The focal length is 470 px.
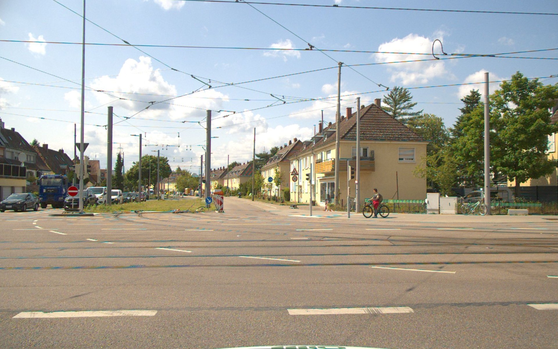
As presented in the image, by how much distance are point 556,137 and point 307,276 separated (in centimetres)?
3320

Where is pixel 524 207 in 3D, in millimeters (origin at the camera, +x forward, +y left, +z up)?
(30978, -15872, -2231)

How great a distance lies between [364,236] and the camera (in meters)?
14.8

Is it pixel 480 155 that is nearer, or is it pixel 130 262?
pixel 130 262

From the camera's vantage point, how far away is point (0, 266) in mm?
9002

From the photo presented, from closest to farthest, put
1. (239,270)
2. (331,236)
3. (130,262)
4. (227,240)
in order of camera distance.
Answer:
(239,270)
(130,262)
(227,240)
(331,236)

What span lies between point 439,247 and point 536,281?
463 centimetres

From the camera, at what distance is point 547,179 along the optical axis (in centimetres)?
3523

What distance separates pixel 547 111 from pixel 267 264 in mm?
34748

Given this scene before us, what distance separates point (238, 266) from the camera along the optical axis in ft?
29.7

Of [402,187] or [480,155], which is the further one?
[402,187]

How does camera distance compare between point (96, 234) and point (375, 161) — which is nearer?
point (96, 234)

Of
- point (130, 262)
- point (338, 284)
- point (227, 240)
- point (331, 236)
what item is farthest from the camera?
point (331, 236)

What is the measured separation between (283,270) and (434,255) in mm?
3770

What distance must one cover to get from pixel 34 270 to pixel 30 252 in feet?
9.67

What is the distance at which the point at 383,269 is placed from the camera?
868cm

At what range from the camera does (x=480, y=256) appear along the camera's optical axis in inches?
408

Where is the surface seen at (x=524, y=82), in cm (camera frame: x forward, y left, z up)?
(3071, -1576, 558)

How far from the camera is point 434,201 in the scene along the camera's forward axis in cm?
3250

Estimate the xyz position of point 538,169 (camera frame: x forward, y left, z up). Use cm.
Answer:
(3204, -1741, 17)

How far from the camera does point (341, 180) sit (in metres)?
45.0

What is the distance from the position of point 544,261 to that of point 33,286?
370 inches

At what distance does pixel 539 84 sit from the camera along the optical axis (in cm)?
3080
